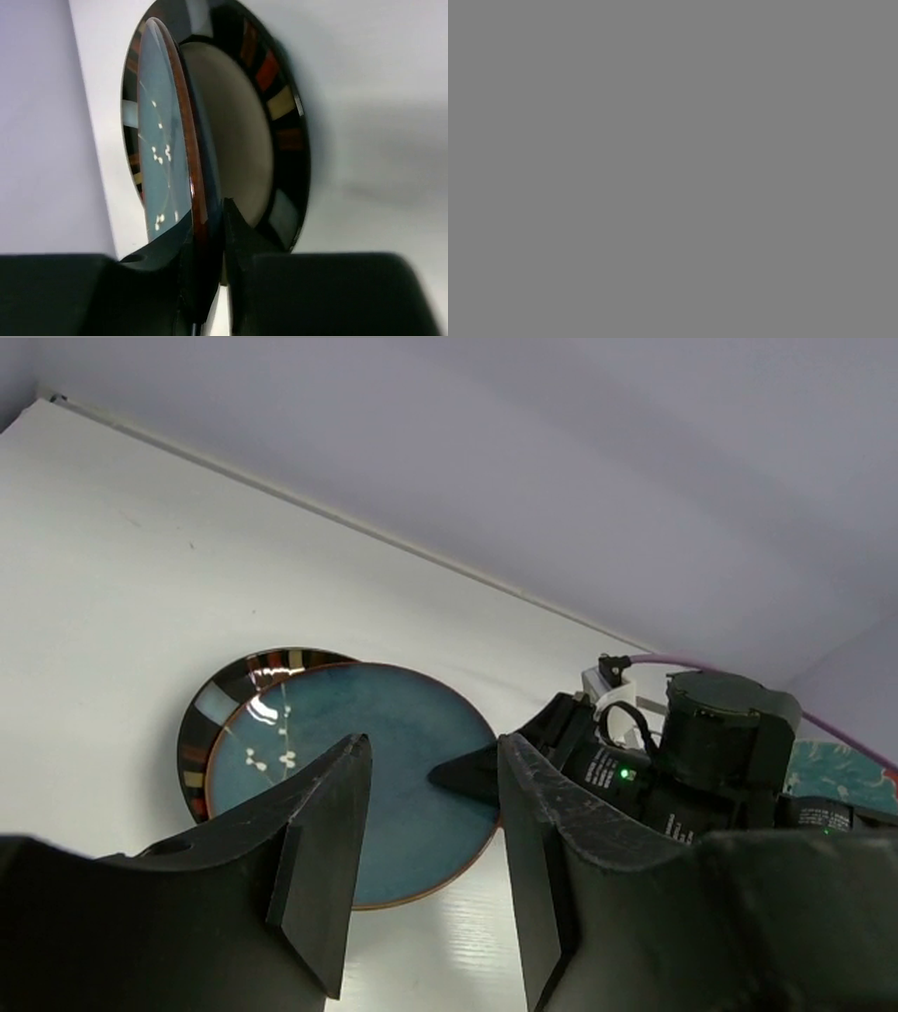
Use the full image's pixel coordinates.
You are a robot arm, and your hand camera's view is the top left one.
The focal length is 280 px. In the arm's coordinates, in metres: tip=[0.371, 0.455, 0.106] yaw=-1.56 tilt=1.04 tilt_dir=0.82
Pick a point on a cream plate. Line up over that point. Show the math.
Cream plate: pixel (238, 133)
Where the gripper would land: (269, 189)
Error right in the picture ≈ -0.028 m
Error up in the picture ≈ 0.034 m
Picture right, in the arm's axes = (cos(yaw), sin(yaw)) = (cos(-1.56), sin(-1.56)) = (0.011, -1.000)
Picture up, in the arm's axes = (-sin(yaw), cos(yaw)) = (1.000, 0.011)
Move = error right × picture right + error up × picture up = -0.028 × (0.011, -1.000) + 0.034 × (1.000, 0.011) = (0.034, 0.028) m
Target = tip + move = (0.371, 0.455) + (0.034, 0.028) = (0.405, 0.483) m
Length of the move = √(0.034² + 0.028²) = 0.044 m
Lined up to begin with (within 0.02 m)? 0.044 ≥ 0.02, so no
